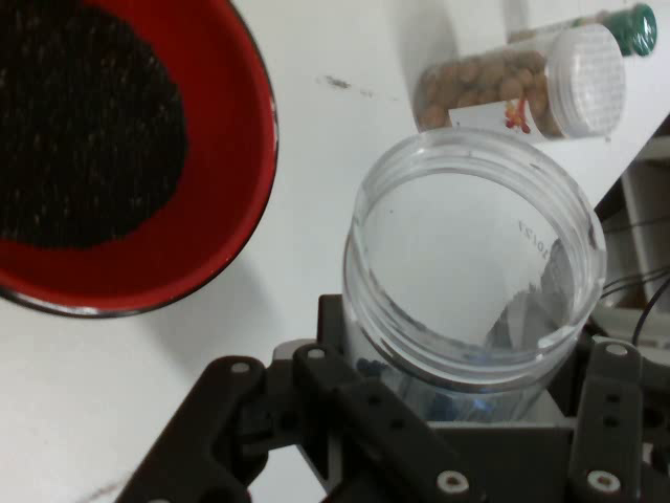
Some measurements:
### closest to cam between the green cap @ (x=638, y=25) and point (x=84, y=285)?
point (x=84, y=285)

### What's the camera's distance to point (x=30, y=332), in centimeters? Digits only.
28.9

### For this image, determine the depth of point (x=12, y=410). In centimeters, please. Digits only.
28.5

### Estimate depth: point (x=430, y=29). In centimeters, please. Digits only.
45.2

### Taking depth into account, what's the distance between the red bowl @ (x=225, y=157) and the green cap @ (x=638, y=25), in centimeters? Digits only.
31.4

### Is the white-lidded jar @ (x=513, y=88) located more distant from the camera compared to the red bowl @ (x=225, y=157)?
Yes

